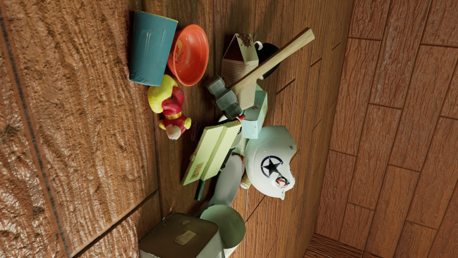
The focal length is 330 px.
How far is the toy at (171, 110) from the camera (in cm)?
70.0
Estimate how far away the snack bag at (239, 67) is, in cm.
93.6
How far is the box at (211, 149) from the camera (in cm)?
85.8
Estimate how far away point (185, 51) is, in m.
0.68
